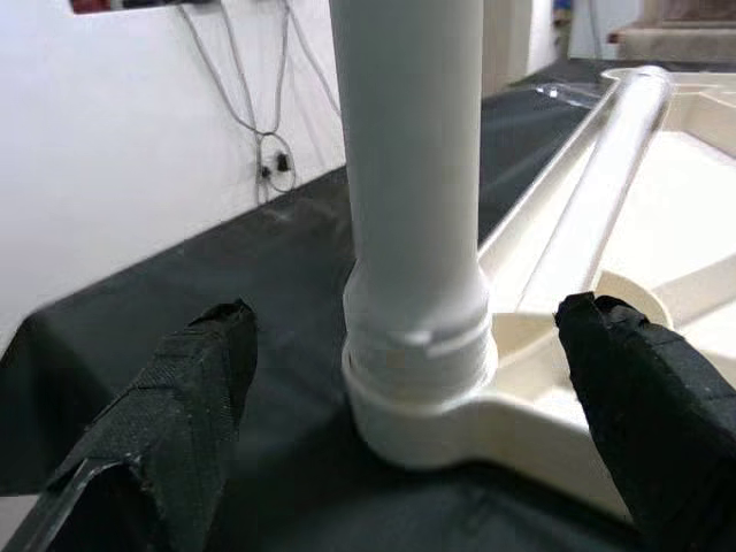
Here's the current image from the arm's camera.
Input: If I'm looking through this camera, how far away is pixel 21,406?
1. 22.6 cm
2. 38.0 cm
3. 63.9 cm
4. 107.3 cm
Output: 1. 22.6 cm
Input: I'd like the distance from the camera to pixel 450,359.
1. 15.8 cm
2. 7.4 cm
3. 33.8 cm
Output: 1. 15.8 cm
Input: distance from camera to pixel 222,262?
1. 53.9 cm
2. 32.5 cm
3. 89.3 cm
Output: 2. 32.5 cm
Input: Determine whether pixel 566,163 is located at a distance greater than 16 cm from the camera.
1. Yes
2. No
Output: 1. Yes
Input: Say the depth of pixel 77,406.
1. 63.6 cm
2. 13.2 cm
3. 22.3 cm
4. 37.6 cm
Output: 3. 22.3 cm
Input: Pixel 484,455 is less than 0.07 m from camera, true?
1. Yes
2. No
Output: 2. No
